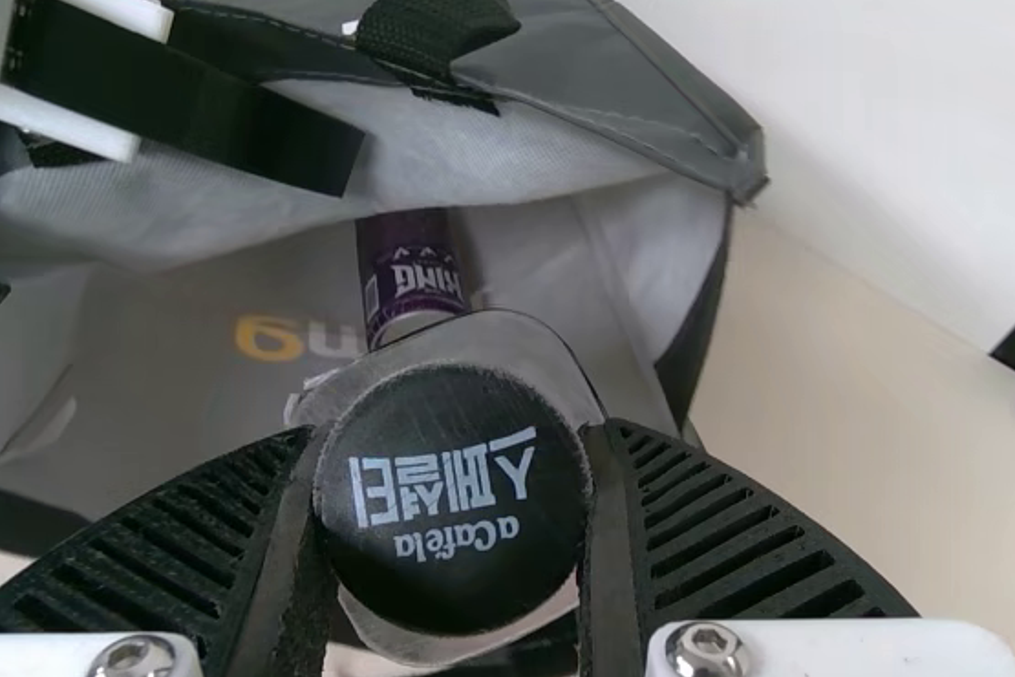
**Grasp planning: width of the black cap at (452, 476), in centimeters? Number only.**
3.6

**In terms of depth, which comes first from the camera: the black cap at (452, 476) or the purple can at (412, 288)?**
black cap

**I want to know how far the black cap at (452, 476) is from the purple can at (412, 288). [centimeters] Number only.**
27.5

